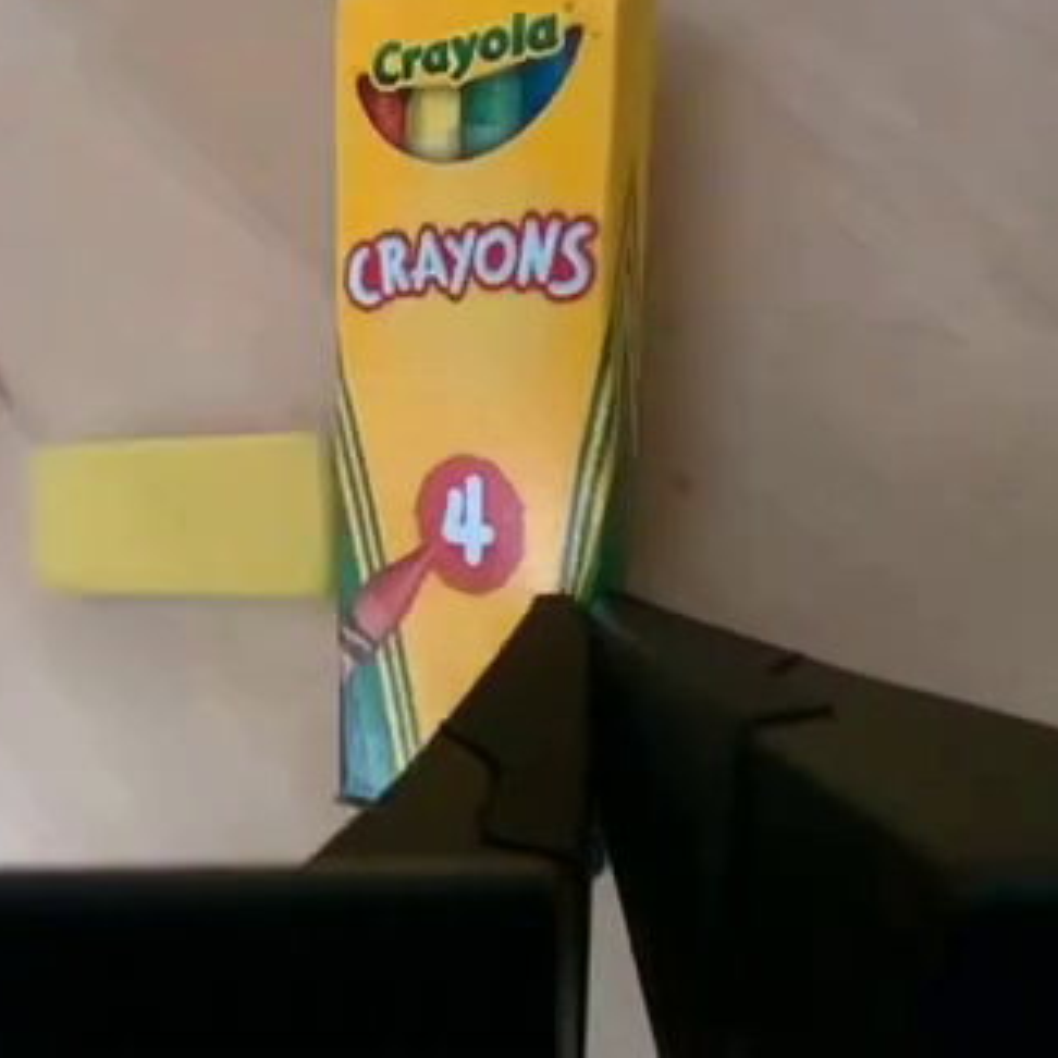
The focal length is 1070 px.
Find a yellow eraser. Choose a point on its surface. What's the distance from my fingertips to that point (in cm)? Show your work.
Where the fingertips would meet: pixel (599, 650), depth: about 10.9 cm
Yellow eraser: pixel (168, 517), depth: about 14.7 cm
Forward = object depth - fingertip depth = 14.7 - 10.9 = 3.8 cm
Right of the fingertips: about -5.6 cm
Down from the fingertips: about -1.2 cm
Total distance = sqrt(forward^2 + right^2 + down^2) = sqrt(3.8^2 + (-5.6)^2 + (-1.2)^2) = 6.9 cm
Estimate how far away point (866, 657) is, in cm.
11.7
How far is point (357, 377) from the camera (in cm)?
12.0
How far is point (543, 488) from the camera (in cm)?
10.9
